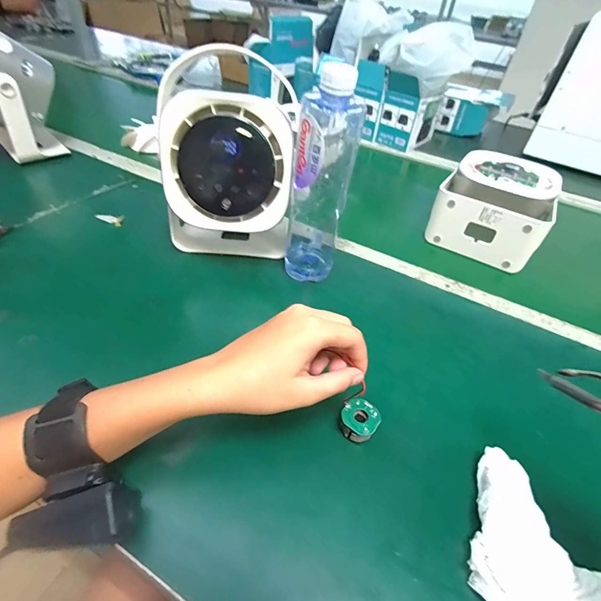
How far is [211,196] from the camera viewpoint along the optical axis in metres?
0.40

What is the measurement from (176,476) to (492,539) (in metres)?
0.23

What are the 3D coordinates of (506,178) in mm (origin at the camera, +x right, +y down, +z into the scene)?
(305, -180, 526)

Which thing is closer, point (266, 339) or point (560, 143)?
point (266, 339)

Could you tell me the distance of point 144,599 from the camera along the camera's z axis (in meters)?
0.41

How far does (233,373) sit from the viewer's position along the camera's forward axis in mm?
231

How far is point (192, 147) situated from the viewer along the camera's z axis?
0.38 meters

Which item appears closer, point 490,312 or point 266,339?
point 266,339

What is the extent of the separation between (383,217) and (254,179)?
0.61 m

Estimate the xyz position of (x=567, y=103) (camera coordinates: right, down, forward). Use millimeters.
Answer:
(574, -424, 765)

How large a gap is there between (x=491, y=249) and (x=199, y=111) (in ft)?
1.40

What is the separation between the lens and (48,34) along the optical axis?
1465mm

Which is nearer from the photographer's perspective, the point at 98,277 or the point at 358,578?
the point at 358,578

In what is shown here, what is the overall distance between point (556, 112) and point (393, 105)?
0.36 m

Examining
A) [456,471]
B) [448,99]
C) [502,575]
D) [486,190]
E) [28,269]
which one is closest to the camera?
[502,575]

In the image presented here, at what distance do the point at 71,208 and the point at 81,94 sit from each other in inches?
36.10

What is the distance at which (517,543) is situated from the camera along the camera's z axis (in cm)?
23.7

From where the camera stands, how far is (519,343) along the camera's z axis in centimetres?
39.9

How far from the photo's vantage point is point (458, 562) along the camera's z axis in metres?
0.24

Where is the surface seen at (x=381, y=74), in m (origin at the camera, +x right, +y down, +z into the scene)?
(0.180, -0.501, 0.790)

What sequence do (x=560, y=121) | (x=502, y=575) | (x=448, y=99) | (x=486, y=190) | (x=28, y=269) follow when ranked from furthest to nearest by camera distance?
(x=448, y=99) → (x=560, y=121) → (x=486, y=190) → (x=28, y=269) → (x=502, y=575)

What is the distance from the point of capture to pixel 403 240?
3.033ft

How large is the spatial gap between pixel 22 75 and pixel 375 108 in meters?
0.66
